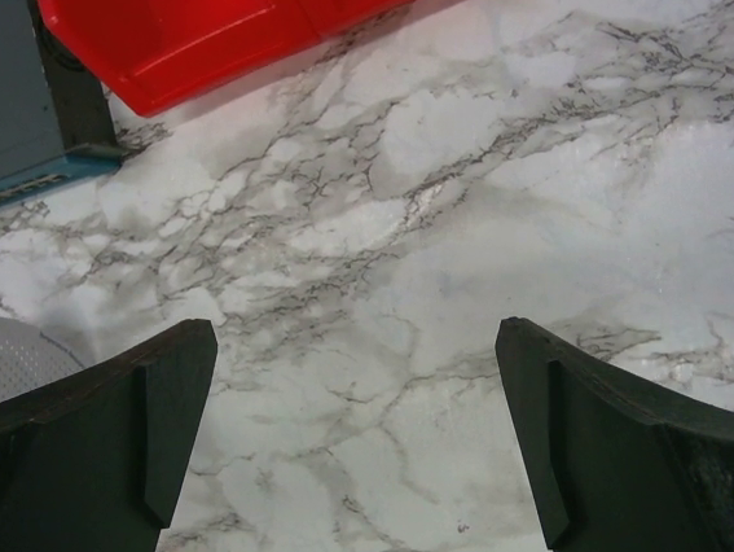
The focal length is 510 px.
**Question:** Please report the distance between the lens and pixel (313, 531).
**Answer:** 332 millimeters from the camera.

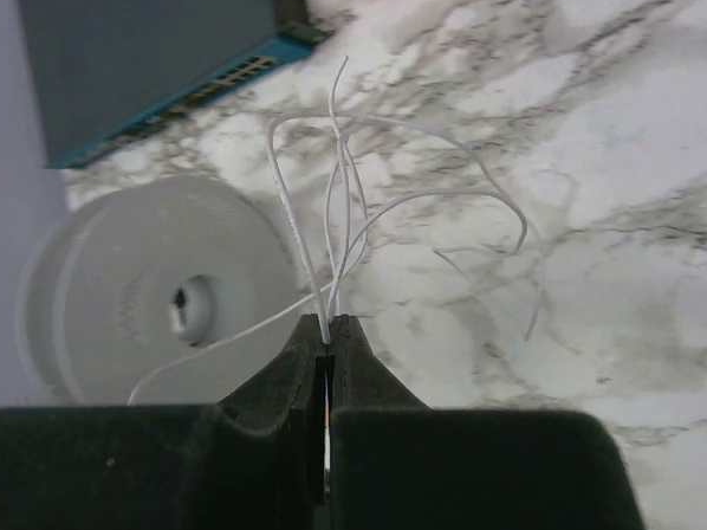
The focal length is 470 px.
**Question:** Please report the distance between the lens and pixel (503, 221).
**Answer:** 304 millimeters from the camera.

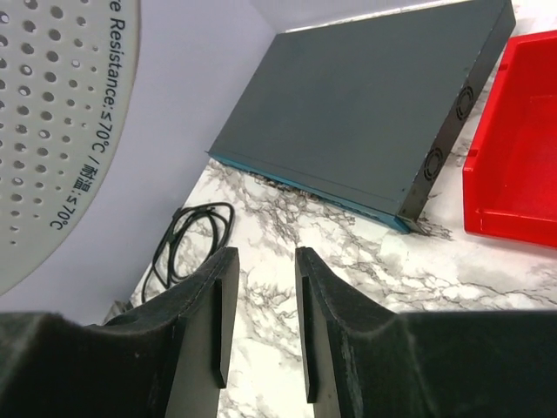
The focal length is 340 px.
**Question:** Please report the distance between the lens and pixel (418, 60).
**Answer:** 425 millimeters from the camera.

